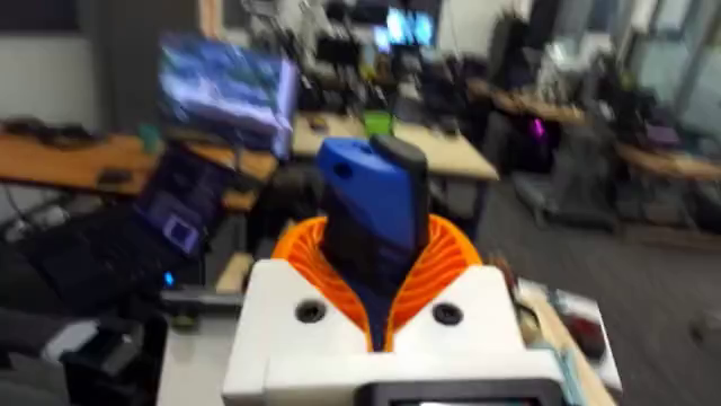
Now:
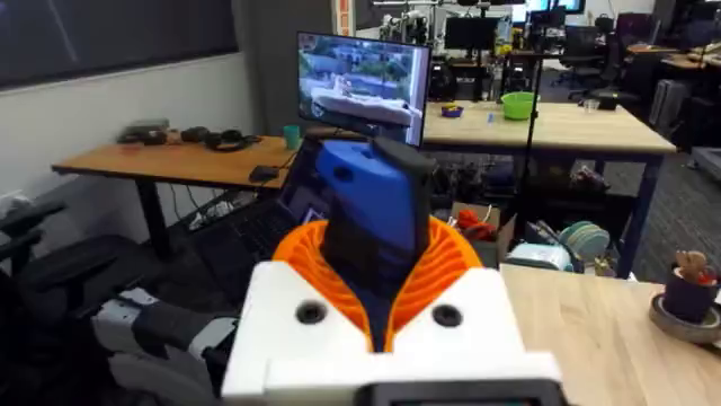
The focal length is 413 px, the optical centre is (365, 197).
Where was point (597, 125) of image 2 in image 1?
[443, 148]
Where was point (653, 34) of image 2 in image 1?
[487, 74]
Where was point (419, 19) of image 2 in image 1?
[290, 32]
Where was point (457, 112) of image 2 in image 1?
[324, 126]
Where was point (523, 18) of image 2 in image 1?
[385, 46]
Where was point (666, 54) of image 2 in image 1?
[495, 92]
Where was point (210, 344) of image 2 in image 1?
[68, 349]
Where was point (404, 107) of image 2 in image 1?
[275, 118]
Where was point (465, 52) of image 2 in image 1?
[333, 69]
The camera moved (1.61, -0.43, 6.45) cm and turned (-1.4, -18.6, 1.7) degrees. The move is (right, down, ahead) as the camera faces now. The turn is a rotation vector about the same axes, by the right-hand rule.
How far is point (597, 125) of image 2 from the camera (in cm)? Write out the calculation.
Match in image 1: (443, 148)
Lens distortion: small
Corrected for the turn = (443, 148) rotated by (1.4, 18.6, -1.7) degrees = (595, 126)
Disparity in x = 595 − 597 = -2 px, too small to triangulate
Estimated depth ≈ 224.3 cm
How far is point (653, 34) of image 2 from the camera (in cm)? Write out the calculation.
Match in image 1: (487, 74)
Lens distortion: small
Corrected for the turn = (487, 74) rotated by (1.4, 18.6, -1.7) degrees = (652, 34)
Disparity in x = 652 − 653 = -1 px, too small to triangulate
Estimated depth ≈ 508.6 cm
